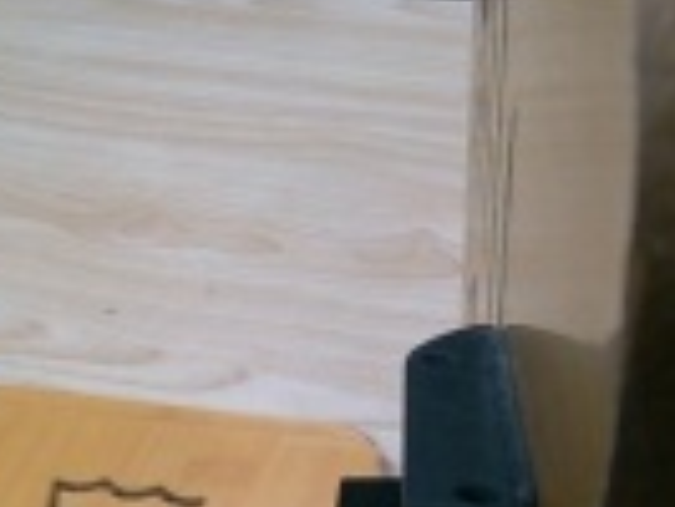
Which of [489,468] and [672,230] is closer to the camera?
[672,230]

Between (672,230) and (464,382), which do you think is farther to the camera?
(464,382)

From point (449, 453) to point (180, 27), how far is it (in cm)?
46.2

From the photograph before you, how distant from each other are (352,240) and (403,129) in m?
0.068

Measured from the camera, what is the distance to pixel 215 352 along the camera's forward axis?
1.133 feet

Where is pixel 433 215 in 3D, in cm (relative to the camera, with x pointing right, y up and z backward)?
(3.4, 1.2, -37.7)

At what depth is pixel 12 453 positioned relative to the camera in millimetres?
319

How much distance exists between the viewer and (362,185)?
0.400 meters

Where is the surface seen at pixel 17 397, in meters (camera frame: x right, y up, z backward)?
(-0.095, -0.044, -0.338)

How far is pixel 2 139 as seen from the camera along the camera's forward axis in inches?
18.93

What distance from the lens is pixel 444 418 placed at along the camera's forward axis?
3.86 inches

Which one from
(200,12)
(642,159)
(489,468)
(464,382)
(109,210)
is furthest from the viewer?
(200,12)

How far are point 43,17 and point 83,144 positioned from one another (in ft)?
0.441

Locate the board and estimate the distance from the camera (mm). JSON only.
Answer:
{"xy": [621, 261], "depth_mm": 49}

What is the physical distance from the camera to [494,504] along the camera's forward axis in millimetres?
83

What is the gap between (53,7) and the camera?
579mm

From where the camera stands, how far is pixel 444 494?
0.277 ft

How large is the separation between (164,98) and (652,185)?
0.448m
